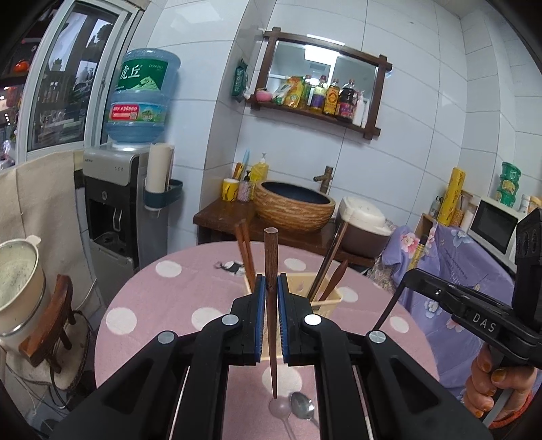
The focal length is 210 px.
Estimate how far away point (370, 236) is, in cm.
72.9
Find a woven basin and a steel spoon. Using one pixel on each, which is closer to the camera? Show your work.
Woven basin: at (296, 208), depth ≈ 79.1 cm
Steel spoon: at (298, 402), depth ≈ 23.2 cm
Depths: 23.2 < 79.1
Answer: steel spoon
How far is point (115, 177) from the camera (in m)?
0.554
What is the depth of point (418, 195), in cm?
109.4
